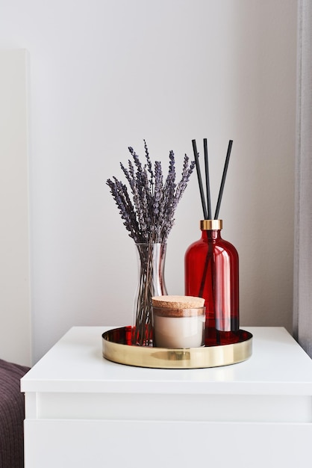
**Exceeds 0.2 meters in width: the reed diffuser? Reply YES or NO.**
NO

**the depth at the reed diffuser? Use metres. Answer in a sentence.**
The depth of the reed diffuser is 1.35 meters.

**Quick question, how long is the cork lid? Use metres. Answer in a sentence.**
The estimate for the length of the cork lid is 0.08 meters.

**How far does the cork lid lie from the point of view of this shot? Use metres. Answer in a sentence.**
The image puts the cork lid at a depth of 1.24 meters.

